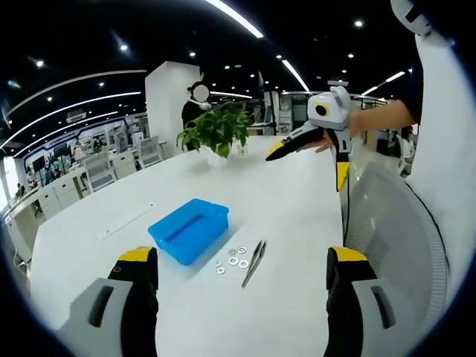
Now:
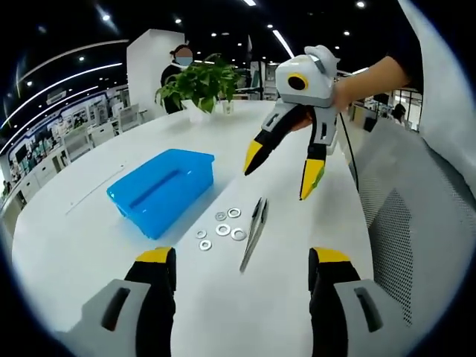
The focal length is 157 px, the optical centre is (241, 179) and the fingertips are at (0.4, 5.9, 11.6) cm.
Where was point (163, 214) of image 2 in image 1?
[193, 249]
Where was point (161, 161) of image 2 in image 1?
[188, 209]
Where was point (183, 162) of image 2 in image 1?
[205, 210]
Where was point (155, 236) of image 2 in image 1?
[187, 263]
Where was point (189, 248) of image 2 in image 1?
[209, 272]
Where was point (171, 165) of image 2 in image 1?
[195, 211]
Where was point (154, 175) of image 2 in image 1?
[183, 219]
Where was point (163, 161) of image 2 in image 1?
[190, 208]
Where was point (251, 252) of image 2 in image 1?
[250, 276]
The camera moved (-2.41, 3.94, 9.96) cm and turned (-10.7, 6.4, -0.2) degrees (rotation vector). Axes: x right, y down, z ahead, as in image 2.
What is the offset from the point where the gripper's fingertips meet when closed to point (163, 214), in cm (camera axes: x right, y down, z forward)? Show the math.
Match in image 1: (193, 249)
Lens distortion: noticeable, but triangulation still works here
Corrected for the turn = (193, 249) rotated by (10.7, -6.4, 0.2) degrees = (177, 218)
Disparity in x = 177 - 163 = 14 px
Pixels from centre = 177 - 241 = -64 px
Depth = (focal length × move right - pixels from centre × move ahead) / disparity = (157 × (-2.41) - (-64) × 9.96) / 14 = (-378.37 - (-637.44)) / 14 = 259.07 / 14 = 18.5 cm
Right of the camera ≈ -10.1 cm
Down from the camera ≈ 4.6 cm
From the fingertips = (right, down, depth) - fingertips = (-10.1, 4.6, 18.5) - (0.4, 5.9, 11.6) = (-10.5, -1.3, 6.9) cm
Between the fingers? no
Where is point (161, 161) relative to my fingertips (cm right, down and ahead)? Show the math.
Match in image 1: (188, 209)
Lens distortion: too large to triangulate
Depth by eye ≈ 28.6 cm
Right of the camera ≈ -16.1 cm
Down from the camera ≈ -3.5 cm
From the fingertips = (right, down, depth) - fingertips = (-16.1, -3.5, 28.6) - (0.4, 5.9, 11.6) = (-16.5, -9.4, 17.0) cm
Between the fingers? no
